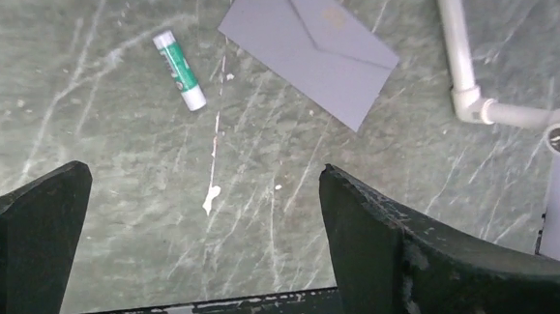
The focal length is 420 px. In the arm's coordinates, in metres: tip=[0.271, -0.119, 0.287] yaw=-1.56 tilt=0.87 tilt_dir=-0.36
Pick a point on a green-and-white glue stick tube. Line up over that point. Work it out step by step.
Green-and-white glue stick tube: pixel (165, 42)
Spot straight below the gripper: (101, 113)
Gap right in the image ~ 0.059 m
Gap up in the image ~ 0.068 m
Image right, in the arm's axes = (cos(yaw), sin(yaw)) = (cos(-1.56), sin(-1.56)) = (0.011, -1.000)
Image up, in the arm's axes = (-sin(yaw), cos(yaw)) = (1.000, 0.011)
Move = gap right * image right + gap up * image up = 0.059 * (0.011, -1.000) + 0.068 * (1.000, 0.011) = (0.069, -0.058) m
Target = tip + move = (0.271, -0.119) + (0.069, -0.058) = (0.340, -0.177) m
Length of the move = sqrt(0.069**2 + (-0.058)**2) = 0.090 m
Already lined up (within 0.02 m)? 0.090 >= 0.02, so no
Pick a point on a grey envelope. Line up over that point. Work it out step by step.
Grey envelope: pixel (288, 22)
Spot straight below the gripper: (101, 113)
Gap right in the image ~ 0.200 m
Gap up in the image ~ 0.097 m
Image right, in the arm's axes = (cos(yaw), sin(yaw)) = (cos(-1.56), sin(-1.56)) = (0.011, -1.000)
Image up, in the arm's axes = (-sin(yaw), cos(yaw)) = (1.000, 0.011)
Move = gap right * image right + gap up * image up = 0.200 * (0.011, -1.000) + 0.097 * (1.000, 0.011) = (0.099, -0.199) m
Target = tip + move = (0.271, -0.119) + (0.099, -0.199) = (0.370, -0.318) m
Length of the move = sqrt(0.099**2 + (-0.199)**2) = 0.222 m
Already lined up (within 0.02 m)? 0.222 >= 0.02, so no
